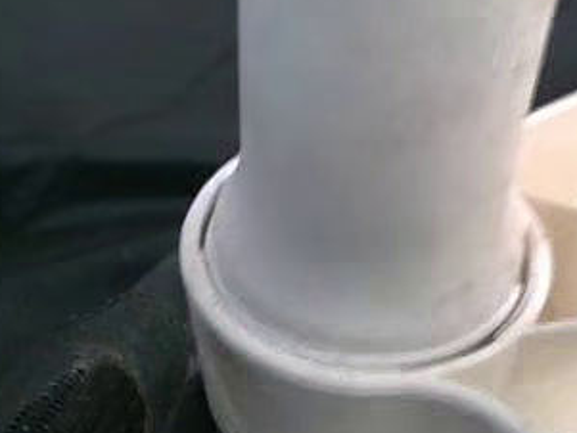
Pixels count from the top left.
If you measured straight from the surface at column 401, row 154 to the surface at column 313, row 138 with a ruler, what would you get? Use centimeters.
about 1.0 centimeters

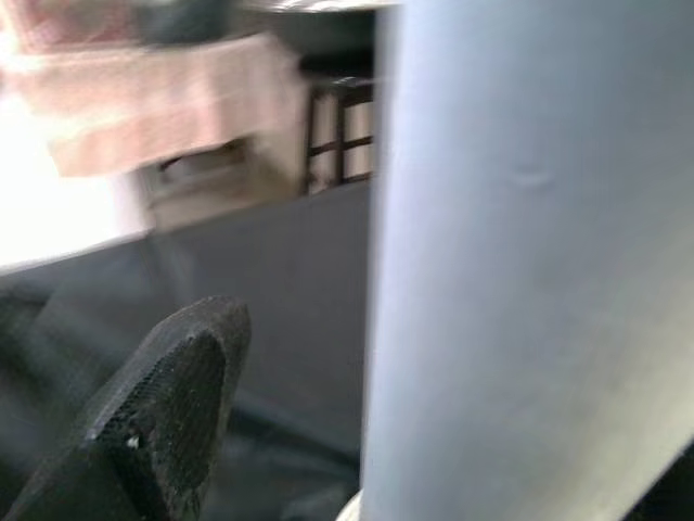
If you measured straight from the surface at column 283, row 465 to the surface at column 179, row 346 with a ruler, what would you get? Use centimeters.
about 13.5 centimeters

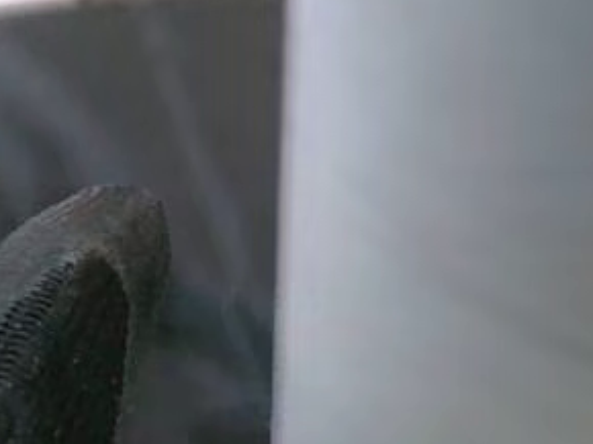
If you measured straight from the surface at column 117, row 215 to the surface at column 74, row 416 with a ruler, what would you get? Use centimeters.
about 2.0 centimeters

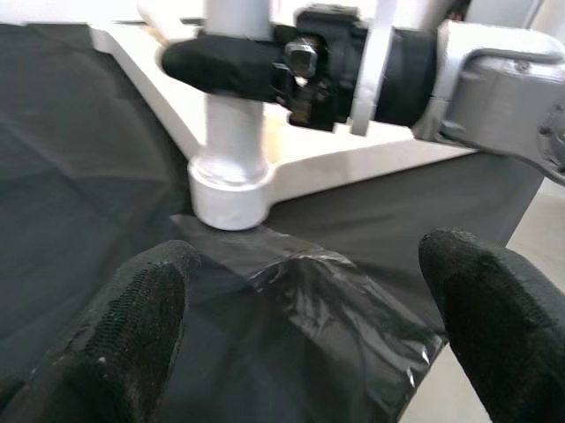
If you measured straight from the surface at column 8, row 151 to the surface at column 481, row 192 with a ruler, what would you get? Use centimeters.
about 45.2 centimeters

